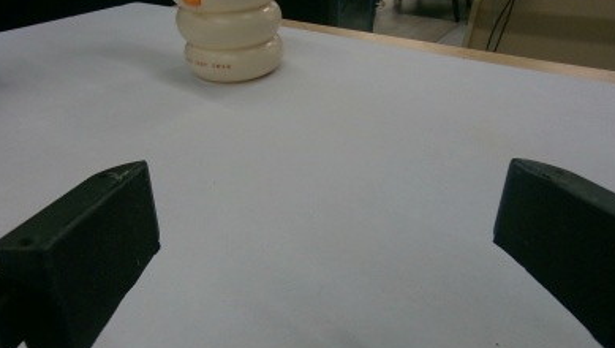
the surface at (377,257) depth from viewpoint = 6.7 inches
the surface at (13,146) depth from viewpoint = 10.2 inches
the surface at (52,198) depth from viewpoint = 8.2 inches
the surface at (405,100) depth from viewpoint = 12.0 inches
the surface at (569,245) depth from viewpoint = 2.8 inches
